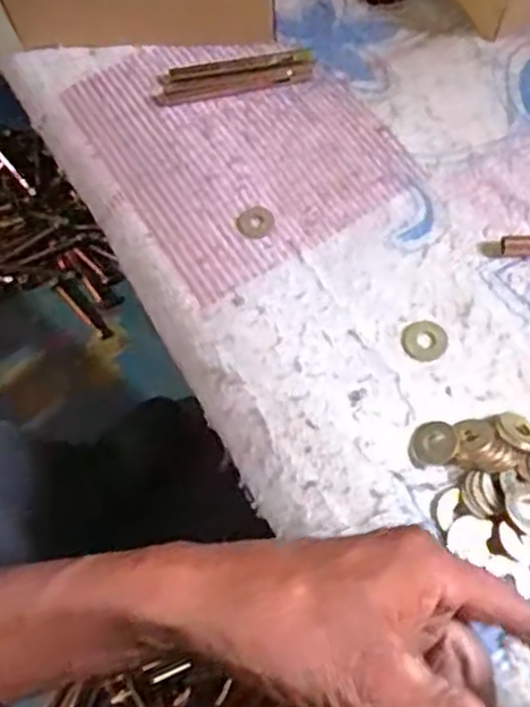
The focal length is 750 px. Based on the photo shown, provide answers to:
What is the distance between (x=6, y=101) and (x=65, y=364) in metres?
0.34

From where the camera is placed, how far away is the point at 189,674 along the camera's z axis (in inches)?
29.72

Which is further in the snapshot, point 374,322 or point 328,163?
point 328,163

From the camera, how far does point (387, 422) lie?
41.0cm

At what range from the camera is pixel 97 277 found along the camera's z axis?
3.375 feet

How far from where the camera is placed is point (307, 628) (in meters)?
0.28

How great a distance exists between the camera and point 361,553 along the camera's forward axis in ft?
0.97

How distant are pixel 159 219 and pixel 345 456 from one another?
18.6 cm

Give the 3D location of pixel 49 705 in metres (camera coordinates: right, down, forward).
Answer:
(-0.201, 0.328, 0.812)

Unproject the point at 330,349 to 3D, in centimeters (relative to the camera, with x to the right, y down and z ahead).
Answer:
(3.7, -0.3, 42.7)

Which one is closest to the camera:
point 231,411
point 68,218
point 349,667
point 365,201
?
point 349,667

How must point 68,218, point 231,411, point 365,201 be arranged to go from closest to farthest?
point 231,411, point 365,201, point 68,218

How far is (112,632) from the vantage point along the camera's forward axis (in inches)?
11.95

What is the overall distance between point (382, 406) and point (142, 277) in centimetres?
16.6

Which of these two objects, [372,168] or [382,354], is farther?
[372,168]

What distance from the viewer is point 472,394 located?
415 mm

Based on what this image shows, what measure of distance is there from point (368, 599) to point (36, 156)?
897 millimetres

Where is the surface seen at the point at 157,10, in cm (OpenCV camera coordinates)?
(-7.5, -23.7, 50.1)

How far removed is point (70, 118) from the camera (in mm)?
516

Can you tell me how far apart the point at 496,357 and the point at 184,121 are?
25.4 centimetres

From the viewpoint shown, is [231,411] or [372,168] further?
[372,168]

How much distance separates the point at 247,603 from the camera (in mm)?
289

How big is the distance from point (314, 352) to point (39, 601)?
0.608ft
